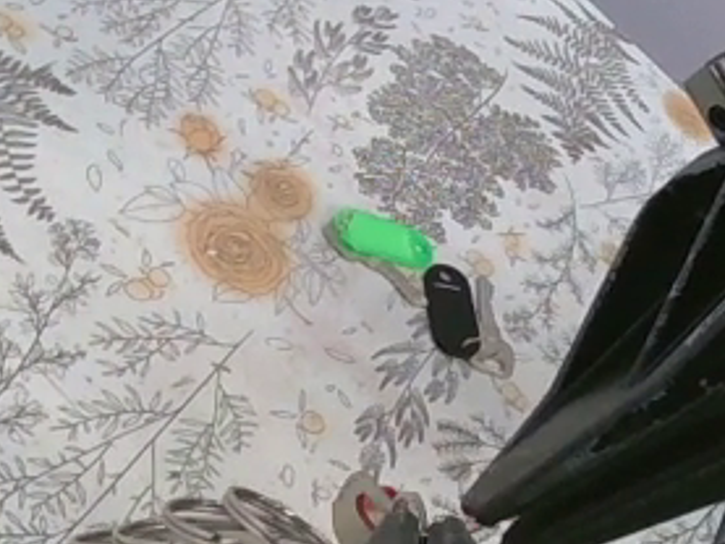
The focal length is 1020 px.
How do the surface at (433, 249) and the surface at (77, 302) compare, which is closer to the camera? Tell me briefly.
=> the surface at (77, 302)
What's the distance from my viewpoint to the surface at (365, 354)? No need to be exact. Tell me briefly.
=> About 40 cm from the camera.
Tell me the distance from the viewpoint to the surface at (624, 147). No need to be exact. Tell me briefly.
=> Depth: 58 cm.
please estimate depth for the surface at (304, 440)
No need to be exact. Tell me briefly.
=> About 36 cm.
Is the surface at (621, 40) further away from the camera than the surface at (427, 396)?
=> yes
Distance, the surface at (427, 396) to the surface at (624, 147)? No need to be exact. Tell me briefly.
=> Around 25 cm, point to point.
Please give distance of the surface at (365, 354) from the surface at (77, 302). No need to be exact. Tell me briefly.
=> That's roughly 11 cm.
